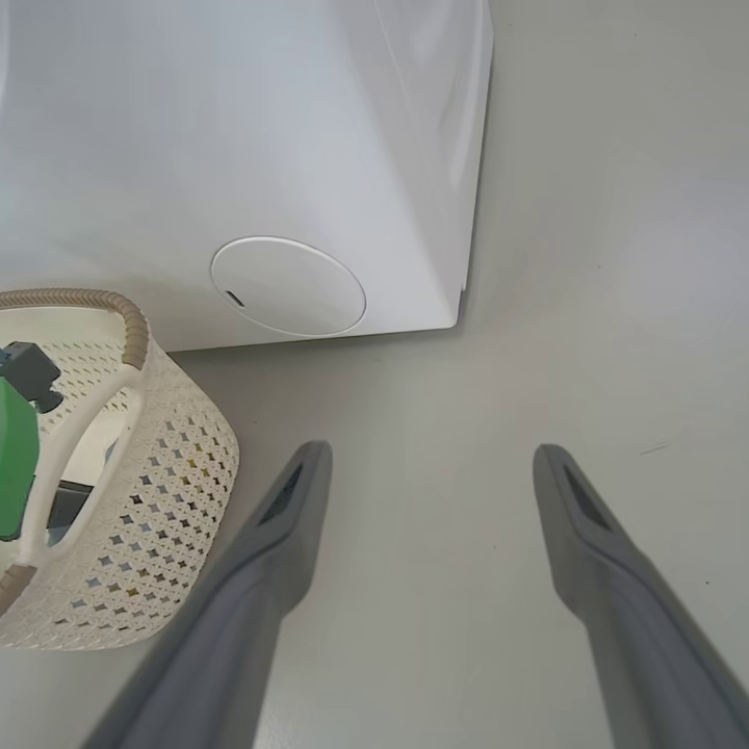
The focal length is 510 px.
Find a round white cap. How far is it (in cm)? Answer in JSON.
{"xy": [287, 286], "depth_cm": 36.4}
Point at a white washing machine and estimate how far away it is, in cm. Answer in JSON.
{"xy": [165, 157], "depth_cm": 27.2}
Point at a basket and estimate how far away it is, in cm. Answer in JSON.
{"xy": [165, 469], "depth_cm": 31.6}
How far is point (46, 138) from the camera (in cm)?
26.9
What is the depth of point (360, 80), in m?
0.227
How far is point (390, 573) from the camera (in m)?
0.329
